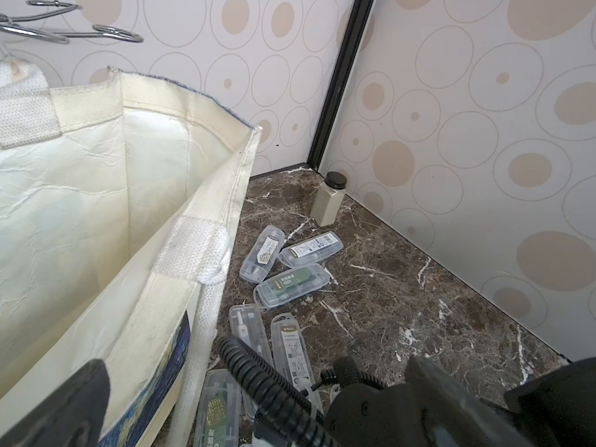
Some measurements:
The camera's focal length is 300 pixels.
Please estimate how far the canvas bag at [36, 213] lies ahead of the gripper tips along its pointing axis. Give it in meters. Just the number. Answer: 0.143
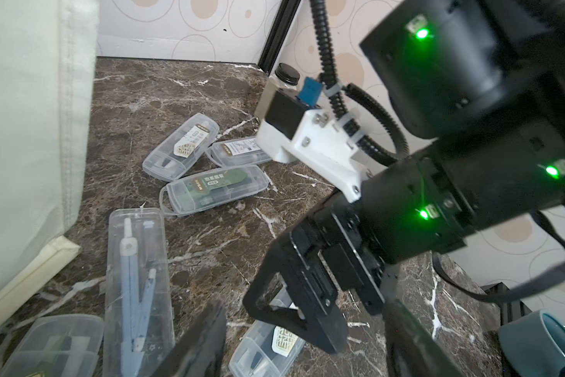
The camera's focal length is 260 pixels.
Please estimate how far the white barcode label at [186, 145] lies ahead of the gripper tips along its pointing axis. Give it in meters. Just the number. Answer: 0.249
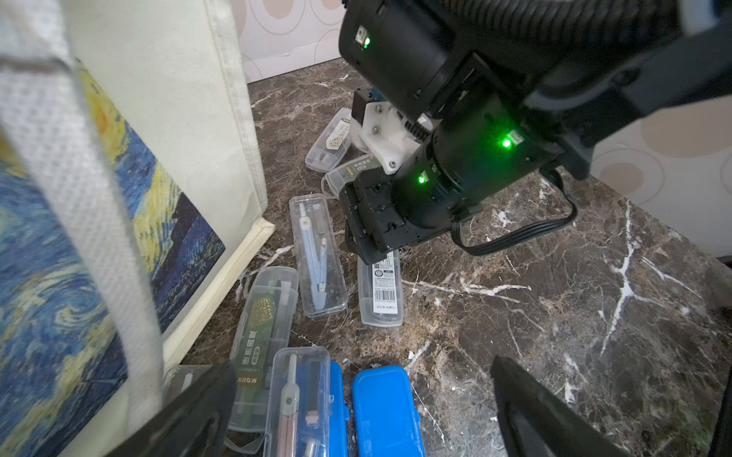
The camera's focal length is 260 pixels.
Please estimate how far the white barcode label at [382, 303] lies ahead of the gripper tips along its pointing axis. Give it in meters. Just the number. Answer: 0.130
